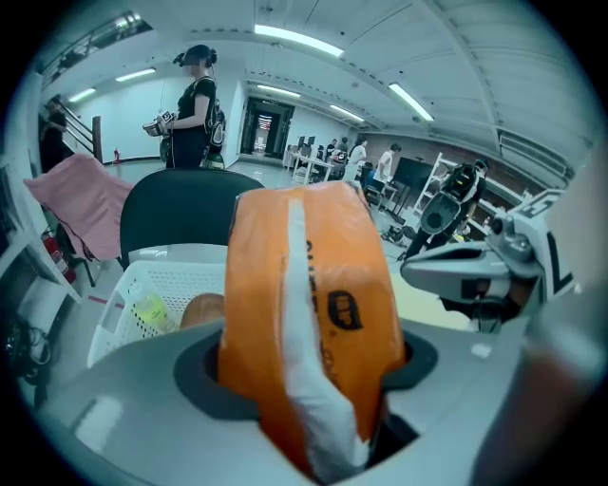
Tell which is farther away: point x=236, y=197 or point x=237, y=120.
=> point x=237, y=120
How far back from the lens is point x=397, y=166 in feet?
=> 11.3
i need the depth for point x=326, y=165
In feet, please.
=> 9.6
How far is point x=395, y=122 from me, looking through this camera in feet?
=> 11.0
